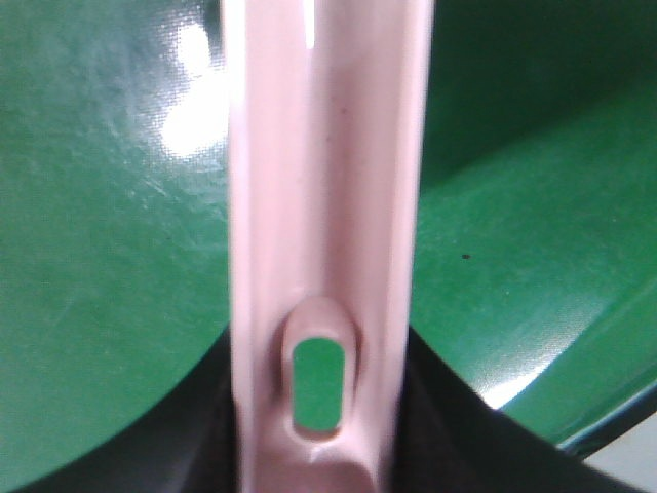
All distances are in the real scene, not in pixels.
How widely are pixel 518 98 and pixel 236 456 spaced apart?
125mm

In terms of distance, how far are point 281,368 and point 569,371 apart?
15.9cm

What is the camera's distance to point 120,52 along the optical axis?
154mm

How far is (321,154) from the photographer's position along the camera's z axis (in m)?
0.11

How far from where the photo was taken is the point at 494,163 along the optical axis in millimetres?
164

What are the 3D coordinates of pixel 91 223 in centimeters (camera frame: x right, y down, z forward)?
(-8.4, -0.1, 19.0)

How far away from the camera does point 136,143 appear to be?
170mm

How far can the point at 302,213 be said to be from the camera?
0.12m

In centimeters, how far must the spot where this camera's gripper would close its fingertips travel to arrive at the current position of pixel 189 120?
8.8

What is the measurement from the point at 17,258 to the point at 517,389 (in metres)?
0.21

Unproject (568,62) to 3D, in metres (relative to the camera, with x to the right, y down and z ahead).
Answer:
(0.072, -0.047, 0.146)

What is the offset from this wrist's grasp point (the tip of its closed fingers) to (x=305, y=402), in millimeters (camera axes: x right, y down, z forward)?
(-5, 49, 106)

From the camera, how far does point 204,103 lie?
0.528 feet

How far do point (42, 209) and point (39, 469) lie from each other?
7.43 inches

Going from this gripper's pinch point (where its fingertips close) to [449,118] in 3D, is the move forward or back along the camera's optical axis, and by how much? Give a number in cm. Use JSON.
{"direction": "forward", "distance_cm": 3.7}

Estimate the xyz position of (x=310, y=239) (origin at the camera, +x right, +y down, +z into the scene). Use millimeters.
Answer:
(-1, 3, 114)

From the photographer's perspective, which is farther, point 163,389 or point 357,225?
point 163,389

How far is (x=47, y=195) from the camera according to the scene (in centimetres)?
18.6

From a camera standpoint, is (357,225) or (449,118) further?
(449,118)

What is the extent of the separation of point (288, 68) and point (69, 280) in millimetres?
148

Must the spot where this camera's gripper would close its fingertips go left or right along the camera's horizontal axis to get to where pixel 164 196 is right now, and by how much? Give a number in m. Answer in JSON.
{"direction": "left", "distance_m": 0.054}

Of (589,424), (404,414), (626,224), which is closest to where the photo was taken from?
(404,414)

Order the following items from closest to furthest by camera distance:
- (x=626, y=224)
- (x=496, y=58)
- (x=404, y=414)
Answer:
(x=404, y=414) < (x=496, y=58) < (x=626, y=224)

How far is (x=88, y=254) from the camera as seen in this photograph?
0.652 ft

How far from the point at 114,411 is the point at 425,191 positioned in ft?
0.63

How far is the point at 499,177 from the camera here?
167 millimetres

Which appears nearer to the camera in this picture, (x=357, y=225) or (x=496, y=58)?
(x=357, y=225)
